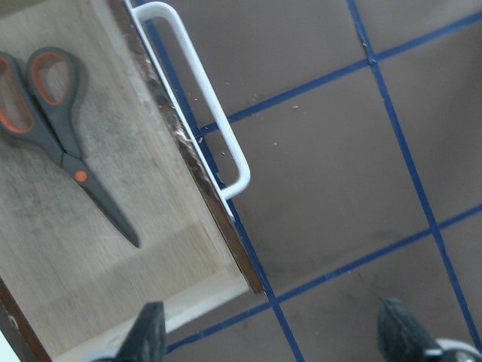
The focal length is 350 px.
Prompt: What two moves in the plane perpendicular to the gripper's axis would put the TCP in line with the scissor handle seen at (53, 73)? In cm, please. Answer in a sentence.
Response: Move the gripper 17.7 cm left and 13.6 cm up.

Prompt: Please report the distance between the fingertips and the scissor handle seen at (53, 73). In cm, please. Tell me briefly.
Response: 27.0 cm, roughly.

